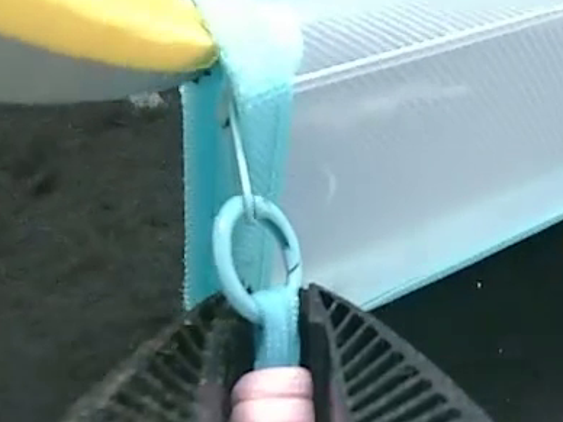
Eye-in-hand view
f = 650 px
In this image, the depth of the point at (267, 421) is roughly 10 cm.
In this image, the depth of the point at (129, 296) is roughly 21 cm.
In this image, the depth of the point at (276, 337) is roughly 12 cm.
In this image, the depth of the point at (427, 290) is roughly 23 cm.
